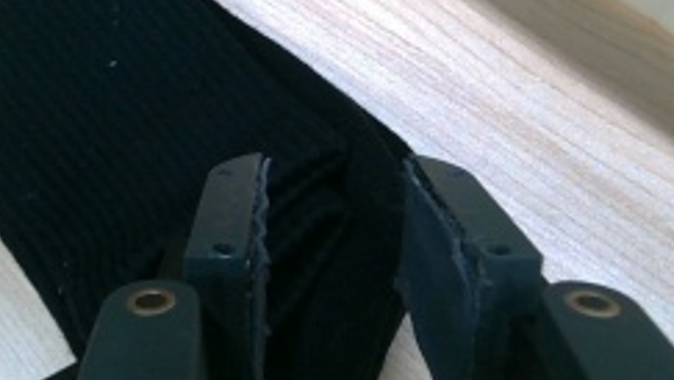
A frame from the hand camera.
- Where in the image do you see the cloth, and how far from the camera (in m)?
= column 81, row 84, 0.154 metres
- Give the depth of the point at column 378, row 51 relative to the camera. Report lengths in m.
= 0.169
